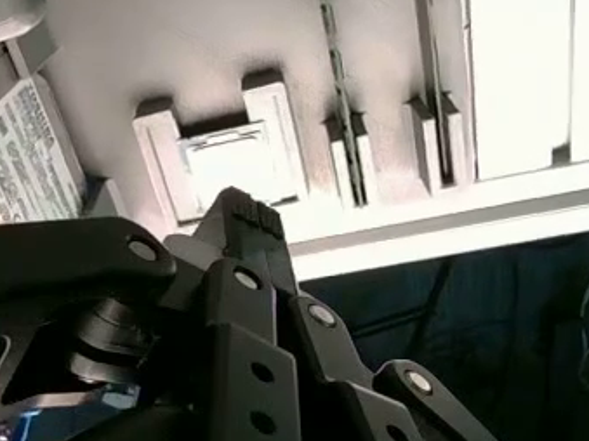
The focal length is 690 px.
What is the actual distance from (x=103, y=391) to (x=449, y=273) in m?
1.247

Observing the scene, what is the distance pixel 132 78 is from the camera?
290 millimetres

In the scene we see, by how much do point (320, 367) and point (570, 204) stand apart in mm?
260

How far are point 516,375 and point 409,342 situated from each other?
0.842ft

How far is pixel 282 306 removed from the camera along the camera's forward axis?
0.421 ft

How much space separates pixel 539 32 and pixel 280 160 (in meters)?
0.115

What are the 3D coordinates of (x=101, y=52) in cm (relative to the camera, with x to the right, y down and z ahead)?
(-8.0, -7.0, 28.4)

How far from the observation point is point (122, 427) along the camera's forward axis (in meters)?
0.079

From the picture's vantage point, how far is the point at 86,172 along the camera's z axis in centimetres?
30.8

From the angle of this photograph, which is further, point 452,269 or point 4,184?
point 452,269

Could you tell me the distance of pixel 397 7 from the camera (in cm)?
28.7

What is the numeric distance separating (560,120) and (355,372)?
23.7 centimetres

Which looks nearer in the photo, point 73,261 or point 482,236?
point 73,261

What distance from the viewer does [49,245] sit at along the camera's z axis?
0.098 metres

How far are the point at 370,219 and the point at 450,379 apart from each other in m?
1.193

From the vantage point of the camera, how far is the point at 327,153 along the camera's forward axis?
312 mm

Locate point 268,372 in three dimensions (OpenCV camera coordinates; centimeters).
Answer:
(-0.4, 2.1, 9.5)

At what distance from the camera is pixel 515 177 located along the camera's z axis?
0.331 metres

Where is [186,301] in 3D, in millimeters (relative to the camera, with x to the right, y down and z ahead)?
(-18, 13, 113)

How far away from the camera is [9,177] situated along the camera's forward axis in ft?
0.731

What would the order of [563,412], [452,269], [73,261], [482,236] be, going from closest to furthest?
1. [73,261]
2. [482,236]
3. [452,269]
4. [563,412]

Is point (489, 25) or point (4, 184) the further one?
point (489, 25)

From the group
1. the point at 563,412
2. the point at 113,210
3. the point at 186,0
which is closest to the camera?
the point at 186,0
